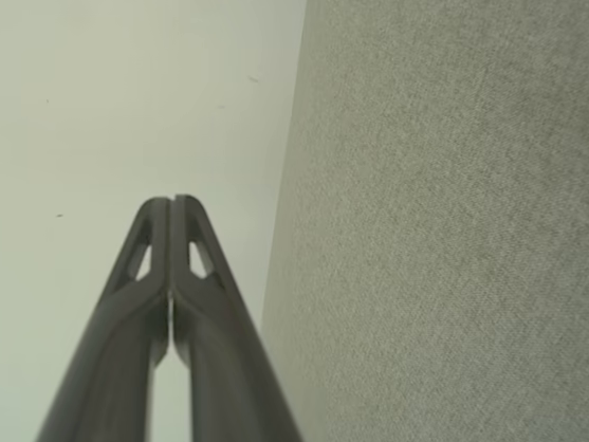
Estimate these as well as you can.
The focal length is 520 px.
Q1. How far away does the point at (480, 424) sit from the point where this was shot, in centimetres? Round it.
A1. 21 centimetres

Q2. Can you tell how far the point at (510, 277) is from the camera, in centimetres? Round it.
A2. 20 centimetres

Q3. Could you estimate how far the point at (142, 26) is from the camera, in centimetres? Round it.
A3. 53 centimetres

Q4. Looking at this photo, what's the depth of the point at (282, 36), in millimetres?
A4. 571 millimetres

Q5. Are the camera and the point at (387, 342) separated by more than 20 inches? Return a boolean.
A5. False

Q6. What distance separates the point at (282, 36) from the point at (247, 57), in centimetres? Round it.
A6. 4 centimetres

